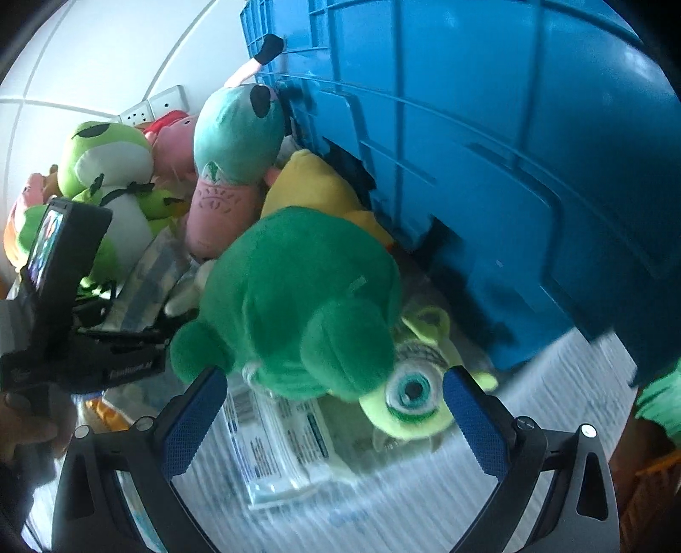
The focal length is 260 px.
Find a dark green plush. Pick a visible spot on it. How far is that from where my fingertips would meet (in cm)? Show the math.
Where the fingertips would meet: pixel (337, 363), depth ~ 12.9 cm
Dark green plush: pixel (298, 297), depth ~ 11.2 cm
Forward = object depth - fingertip depth = 11.2 - 12.9 = -1.7 cm
Right of the fingertips ~ -1.7 cm
Down from the fingertips ~ -3.3 cm
Distance = sqrt(forward**2 + right**2 + down**2) = sqrt((-1.7)**2 + (-1.7)**2 + (-3.3)**2) = 4.1 cm
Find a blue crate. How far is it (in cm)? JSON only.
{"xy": [511, 149], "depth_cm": 5.8}
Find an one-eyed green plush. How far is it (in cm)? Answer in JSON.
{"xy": [409, 396], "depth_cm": 13.1}
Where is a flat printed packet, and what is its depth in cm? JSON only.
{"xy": [277, 443], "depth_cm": 14.2}
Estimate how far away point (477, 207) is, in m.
0.085
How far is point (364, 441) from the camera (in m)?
0.153
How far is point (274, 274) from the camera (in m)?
0.118
